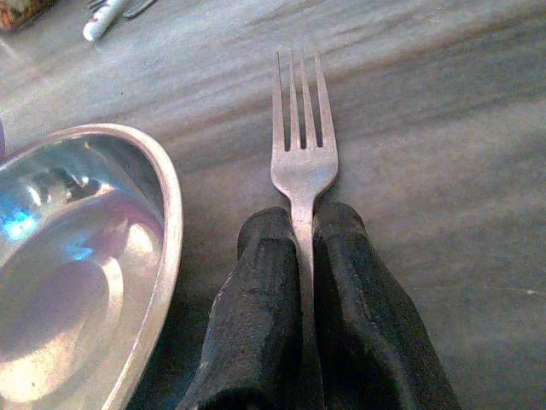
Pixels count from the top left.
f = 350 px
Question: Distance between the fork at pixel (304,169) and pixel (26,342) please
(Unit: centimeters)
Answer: ~12 centimeters

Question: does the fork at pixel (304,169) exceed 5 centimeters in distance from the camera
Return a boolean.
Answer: true

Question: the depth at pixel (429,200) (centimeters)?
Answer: ~9 centimeters

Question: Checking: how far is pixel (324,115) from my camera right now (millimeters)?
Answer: ~127 millimeters

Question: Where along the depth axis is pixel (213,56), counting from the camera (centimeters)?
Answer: ~18 centimeters

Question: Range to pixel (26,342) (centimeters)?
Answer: ~12 centimeters

